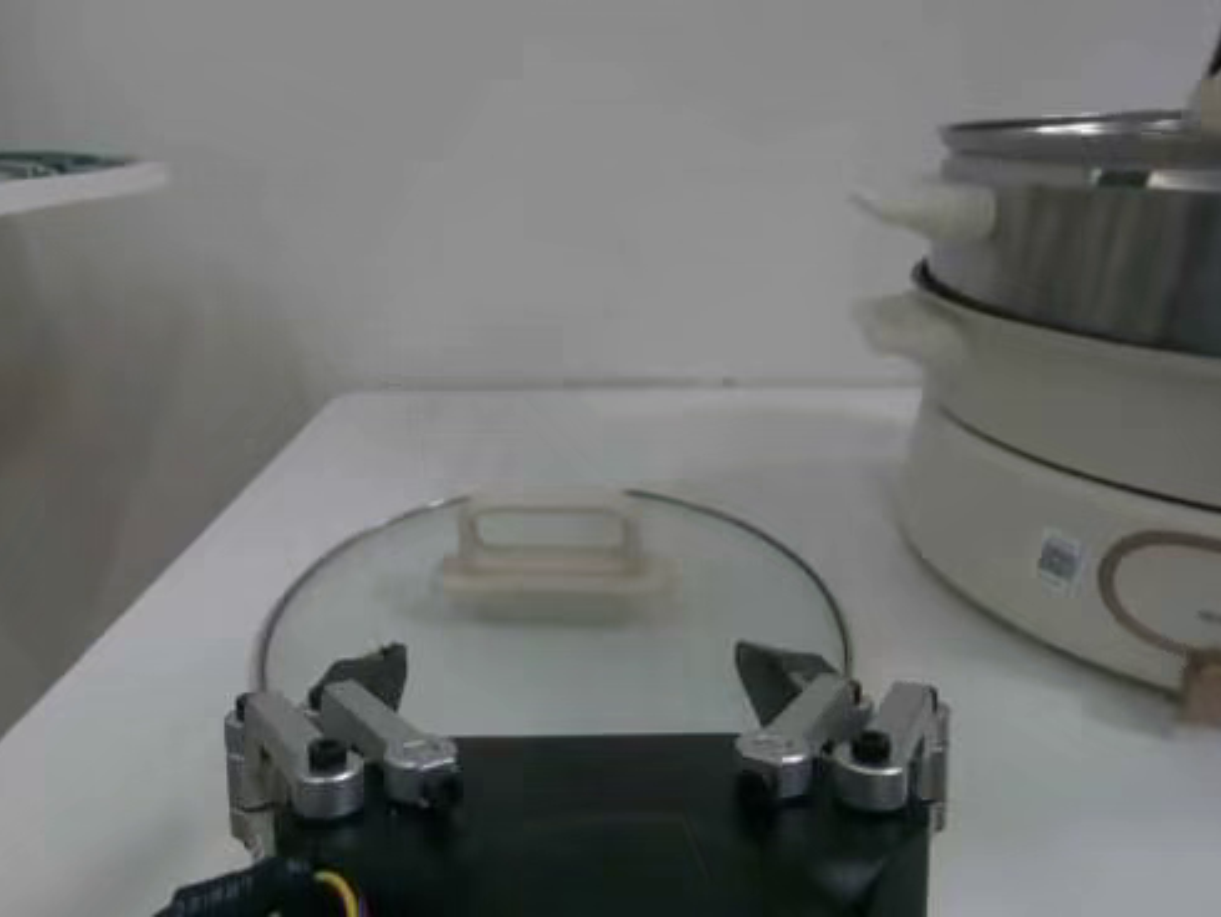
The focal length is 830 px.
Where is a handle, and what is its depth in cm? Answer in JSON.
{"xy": [948, 210], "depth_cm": 35.8}
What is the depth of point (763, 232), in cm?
68.5
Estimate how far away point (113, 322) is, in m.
0.779
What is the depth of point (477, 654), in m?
0.389
